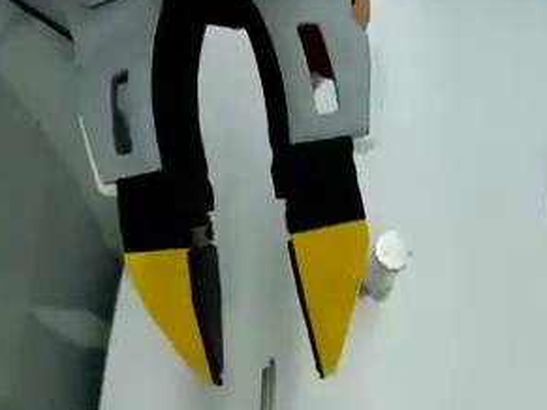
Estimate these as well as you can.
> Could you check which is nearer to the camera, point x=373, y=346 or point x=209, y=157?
point x=373, y=346
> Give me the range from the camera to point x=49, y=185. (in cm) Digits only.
25.9
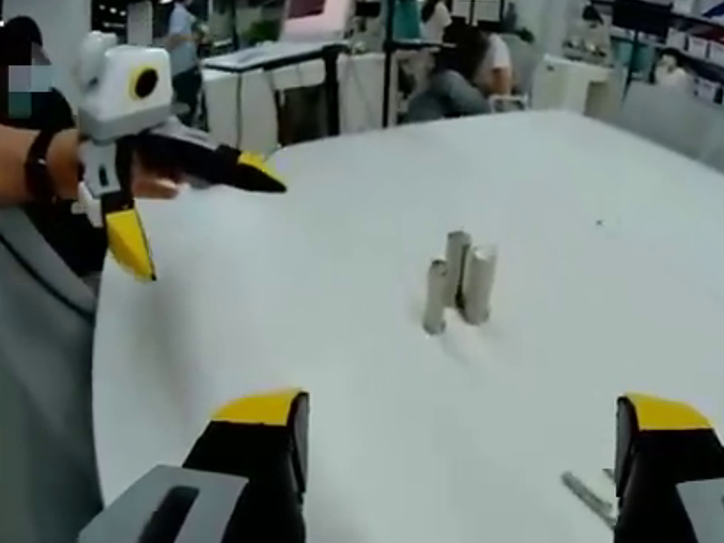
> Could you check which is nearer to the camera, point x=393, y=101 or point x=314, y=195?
point x=314, y=195
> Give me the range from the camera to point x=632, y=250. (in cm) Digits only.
35.8
